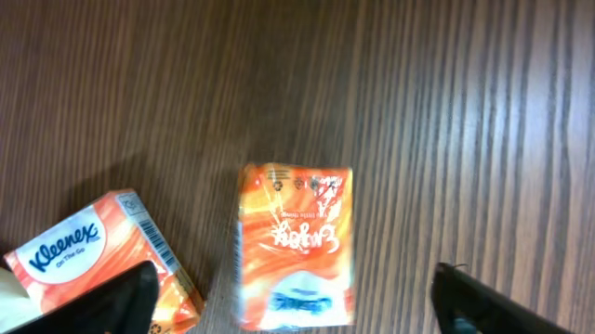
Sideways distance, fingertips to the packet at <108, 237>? Left: 84 millimetres.
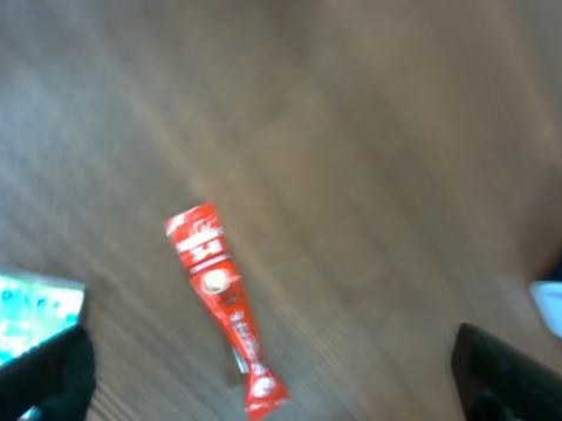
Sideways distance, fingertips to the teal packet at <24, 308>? Left: 134 millimetres.
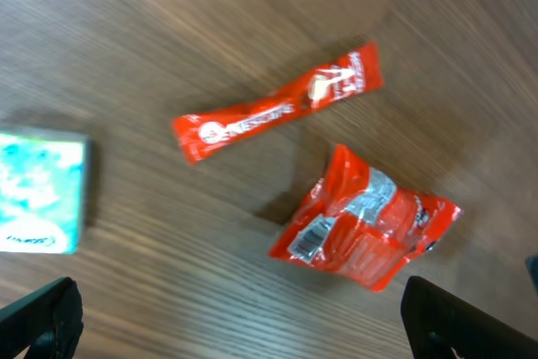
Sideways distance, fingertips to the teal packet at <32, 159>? Left: 114 millimetres.
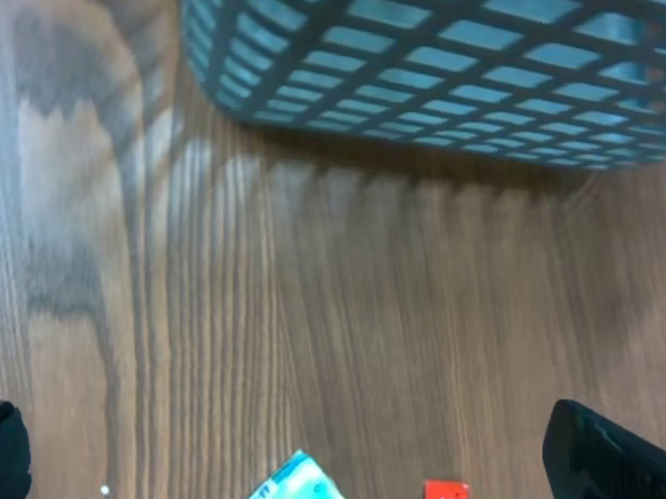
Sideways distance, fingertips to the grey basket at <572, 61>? Right: 106 millimetres.
